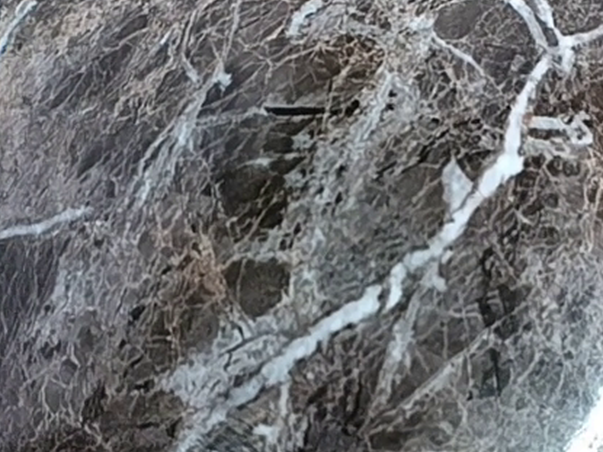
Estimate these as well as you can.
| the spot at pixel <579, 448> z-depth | 5 inches |
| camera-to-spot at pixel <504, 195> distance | 5 inches |
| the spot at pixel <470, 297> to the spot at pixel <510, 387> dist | 1 inch |
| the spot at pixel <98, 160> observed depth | 6 inches |
